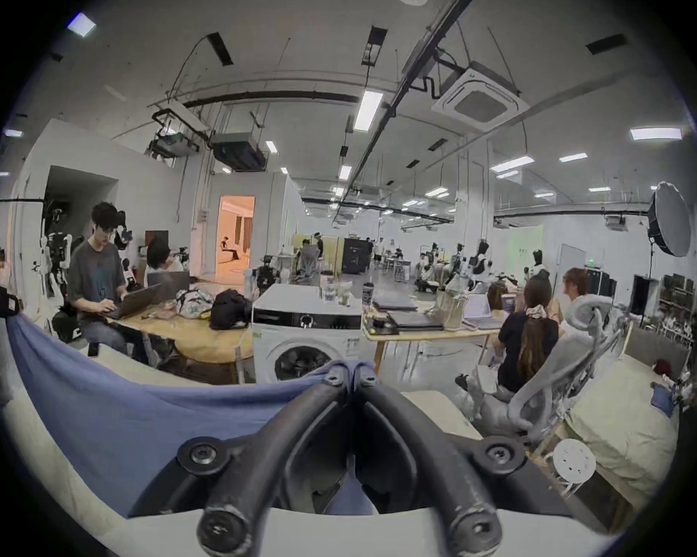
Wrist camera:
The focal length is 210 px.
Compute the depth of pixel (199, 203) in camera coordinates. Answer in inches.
Roughly 182.8 inches.
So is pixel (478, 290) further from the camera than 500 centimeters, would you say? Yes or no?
No
